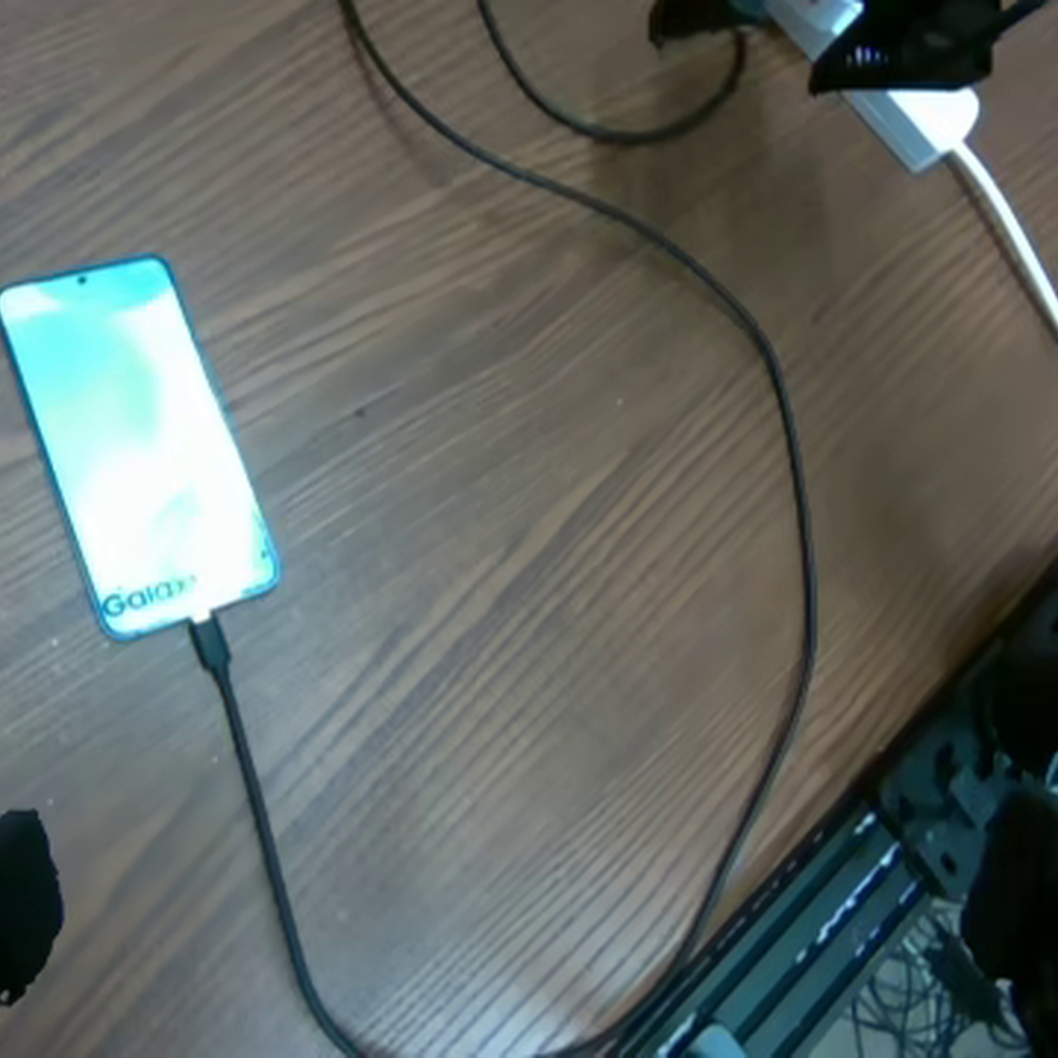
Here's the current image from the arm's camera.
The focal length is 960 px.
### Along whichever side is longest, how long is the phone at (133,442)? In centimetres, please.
16.0 centimetres or so.

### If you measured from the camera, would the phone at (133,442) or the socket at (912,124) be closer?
The phone is closer to the camera.

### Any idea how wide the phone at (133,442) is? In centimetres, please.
About 7.4 centimetres, judging by the image.

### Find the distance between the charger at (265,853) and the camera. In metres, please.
The camera is 0.389 metres from the charger at (265,853).

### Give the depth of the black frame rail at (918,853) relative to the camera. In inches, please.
Around 18.0 inches.

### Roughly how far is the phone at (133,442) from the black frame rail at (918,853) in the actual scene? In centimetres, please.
It comes to 40.9 centimetres.

